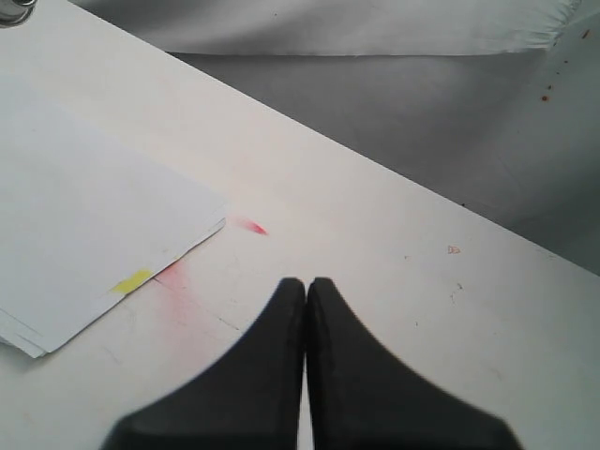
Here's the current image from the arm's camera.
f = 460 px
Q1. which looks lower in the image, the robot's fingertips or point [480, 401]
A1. In the image, point [480, 401] appears lower than the robot's fingertips.

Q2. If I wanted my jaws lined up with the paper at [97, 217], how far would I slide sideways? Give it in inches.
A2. Approximately 6.4 inches to the left.

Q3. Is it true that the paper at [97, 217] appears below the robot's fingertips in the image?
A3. No.

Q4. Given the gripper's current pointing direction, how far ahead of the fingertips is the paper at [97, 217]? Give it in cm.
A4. Still 25.2 centimetres.

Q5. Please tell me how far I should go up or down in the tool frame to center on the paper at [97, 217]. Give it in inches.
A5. Move the gripper 2.7 inches down.

